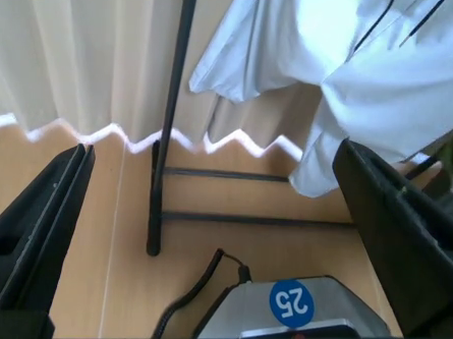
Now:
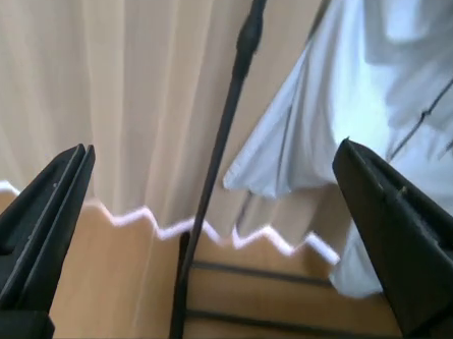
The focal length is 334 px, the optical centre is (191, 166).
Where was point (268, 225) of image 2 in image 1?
[238, 130]
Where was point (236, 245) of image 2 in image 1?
[208, 150]
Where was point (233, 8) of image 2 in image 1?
out of view
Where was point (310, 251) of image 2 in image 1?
[279, 151]
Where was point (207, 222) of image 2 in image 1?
[176, 130]
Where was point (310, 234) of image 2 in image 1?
[280, 136]
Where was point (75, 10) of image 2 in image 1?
out of view
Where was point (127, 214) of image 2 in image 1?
[95, 132]
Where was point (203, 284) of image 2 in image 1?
[176, 189]
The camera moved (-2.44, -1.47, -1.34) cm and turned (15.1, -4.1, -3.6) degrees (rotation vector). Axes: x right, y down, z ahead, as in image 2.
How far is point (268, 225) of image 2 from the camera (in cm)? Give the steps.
Match in image 1: (238, 130)
Lens distortion: small
Without the rotation = (238, 130) rotated by (-15.1, 4.1, 3.6) degrees = (263, 223)
Parallax in x = 263 - 268 = -5 px, too small to triangulate
Depth ≈ 128.5 cm
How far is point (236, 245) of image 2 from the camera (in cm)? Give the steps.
Match in image 1: (208, 150)
Lens distortion: small
Without the rotation = (208, 150) rotated by (-15.1, 4.1, 3.6) degrees = (231, 241)
Parallax in x = 231 - 236 = -5 px, too small to triangulate
Depth ≈ 126.0 cm
